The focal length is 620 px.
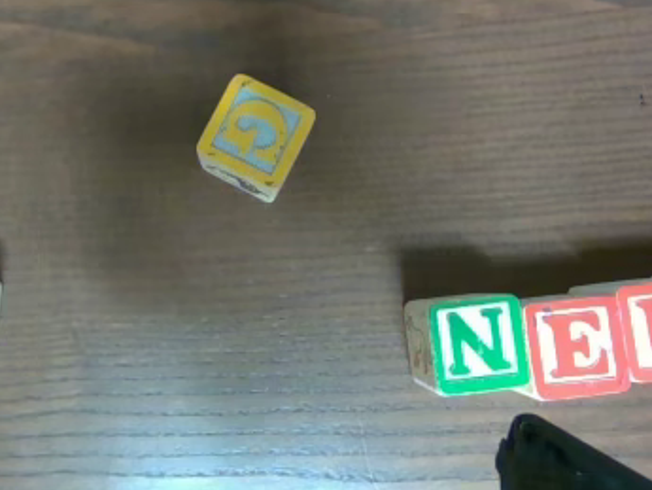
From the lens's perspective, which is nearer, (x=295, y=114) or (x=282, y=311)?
(x=295, y=114)

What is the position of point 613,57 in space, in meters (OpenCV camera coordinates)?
(0.106, -0.071, 0.249)

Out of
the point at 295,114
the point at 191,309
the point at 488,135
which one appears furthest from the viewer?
the point at 488,135

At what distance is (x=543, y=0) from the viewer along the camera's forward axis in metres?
0.247

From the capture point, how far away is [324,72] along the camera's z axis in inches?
9.21

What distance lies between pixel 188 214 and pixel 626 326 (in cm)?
14.9

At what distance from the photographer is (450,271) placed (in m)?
0.235

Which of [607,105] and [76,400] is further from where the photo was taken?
[607,105]

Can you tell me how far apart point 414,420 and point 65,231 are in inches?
5.70

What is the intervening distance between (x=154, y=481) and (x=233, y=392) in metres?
0.043

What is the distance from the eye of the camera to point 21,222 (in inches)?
8.42

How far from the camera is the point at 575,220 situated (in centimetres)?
24.3

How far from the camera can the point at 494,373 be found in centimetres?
20.3

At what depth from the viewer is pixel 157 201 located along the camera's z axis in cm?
22.2

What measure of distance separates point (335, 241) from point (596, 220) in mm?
96

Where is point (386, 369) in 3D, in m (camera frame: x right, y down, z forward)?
(0.021, 0.045, 0.229)

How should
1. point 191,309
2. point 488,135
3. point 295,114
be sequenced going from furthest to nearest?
point 488,135, point 191,309, point 295,114

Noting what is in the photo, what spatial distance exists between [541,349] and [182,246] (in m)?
0.124

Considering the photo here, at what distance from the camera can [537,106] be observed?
24.4cm

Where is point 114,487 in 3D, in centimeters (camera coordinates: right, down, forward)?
(-7.6, 8.7, 21.2)

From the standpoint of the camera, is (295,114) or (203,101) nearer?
(295,114)

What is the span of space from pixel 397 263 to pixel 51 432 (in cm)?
14.0

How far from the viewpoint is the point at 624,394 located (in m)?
0.240
